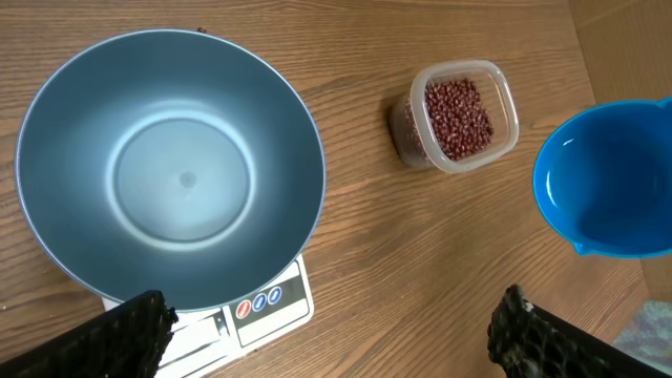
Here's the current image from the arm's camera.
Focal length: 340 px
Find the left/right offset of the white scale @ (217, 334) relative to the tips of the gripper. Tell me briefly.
I'd say 96mm to the left.
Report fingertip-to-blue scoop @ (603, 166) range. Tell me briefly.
Looks like 209mm.
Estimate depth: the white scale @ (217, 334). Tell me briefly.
The white scale @ (217, 334) sits about 274mm away.
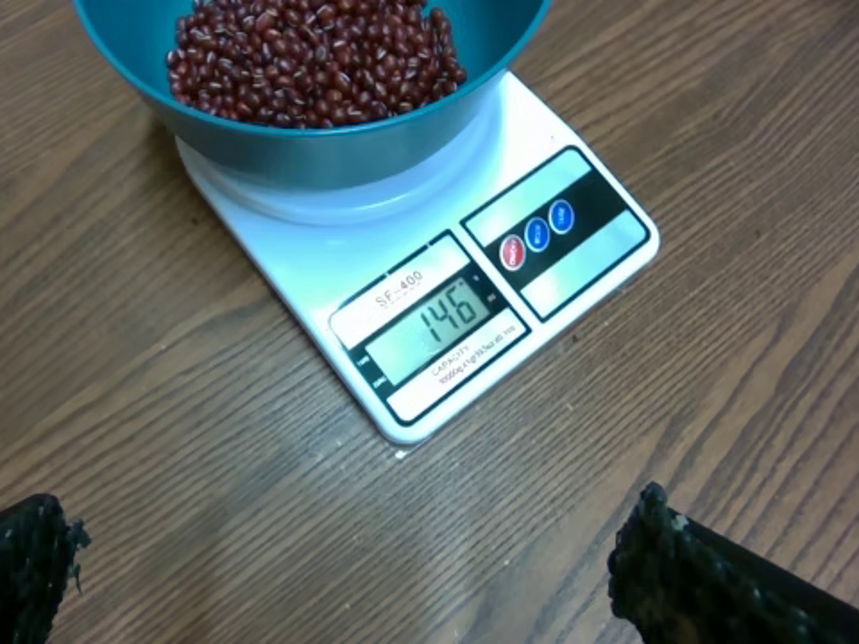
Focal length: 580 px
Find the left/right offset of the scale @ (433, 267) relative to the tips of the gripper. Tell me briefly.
I'd say 34mm to the right.
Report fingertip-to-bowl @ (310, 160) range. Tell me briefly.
Looks like 128mm.
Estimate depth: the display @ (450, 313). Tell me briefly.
The display @ (450, 313) sits about 240mm away.
